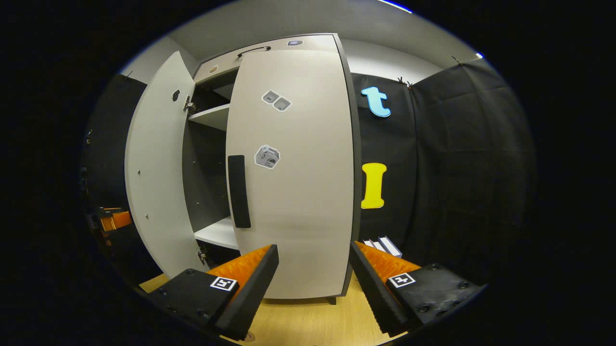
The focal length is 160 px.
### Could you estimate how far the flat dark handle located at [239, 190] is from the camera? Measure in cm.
25.4 cm

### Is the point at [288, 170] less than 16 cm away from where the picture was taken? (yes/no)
No

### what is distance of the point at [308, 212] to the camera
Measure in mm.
288 mm

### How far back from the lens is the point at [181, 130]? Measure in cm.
33.3 cm

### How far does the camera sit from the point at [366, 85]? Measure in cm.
86.7 cm

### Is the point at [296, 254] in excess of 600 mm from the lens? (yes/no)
No

